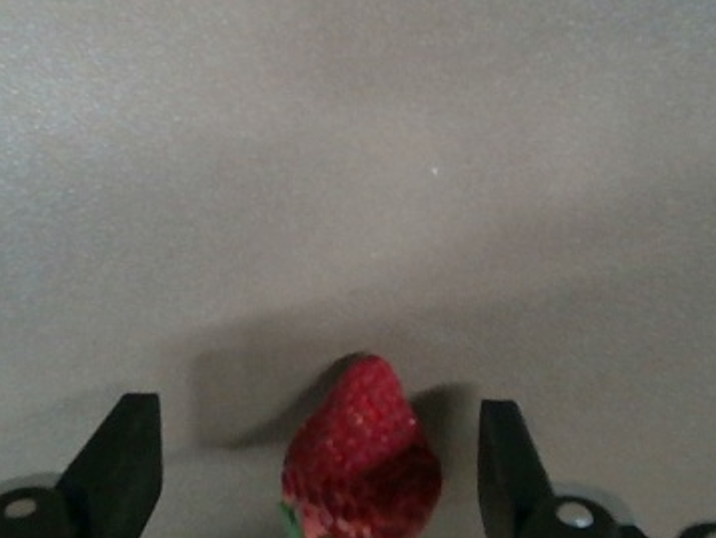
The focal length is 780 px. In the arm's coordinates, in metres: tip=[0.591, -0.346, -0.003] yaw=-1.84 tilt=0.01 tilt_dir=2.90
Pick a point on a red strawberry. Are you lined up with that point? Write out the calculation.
Red strawberry: at (362, 464)
Where the gripper would land: (318, 461)
Gap right in the image ~ 0.010 m
Gap up in the image ~ 0.007 m
Image right, in the arm's axes = (cos(yaw), sin(yaw)) = (cos(-1.84), sin(-1.84)) = (-0.266, -0.964)
Image up, in the arm's axes = (-sin(yaw), cos(yaw)) = (0.964, -0.266)
Move = gap right * image right + gap up * image up = 0.010 * (-0.266, -0.964) + 0.007 * (0.964, -0.266) = (0.004, -0.012) m
New position = tip + move = (0.591, -0.346) + (0.004, -0.012) = (0.595, -0.358) m
Distance to move = sqrt(0.004**2 + (-0.012)**2) = 0.013 m
Lined up (within 0.02 m)? 0.013 < 0.02, so yes
